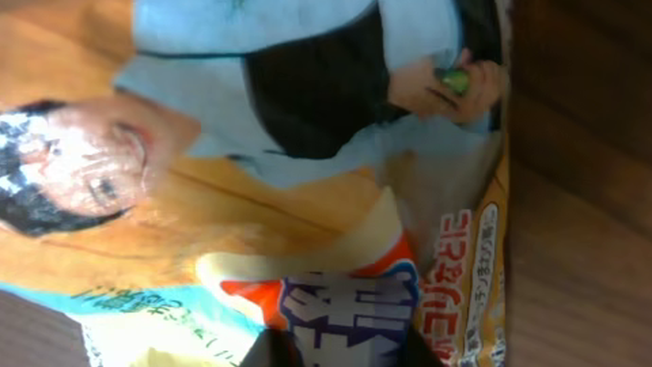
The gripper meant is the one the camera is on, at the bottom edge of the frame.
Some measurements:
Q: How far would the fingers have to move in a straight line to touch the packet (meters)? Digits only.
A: 0.059
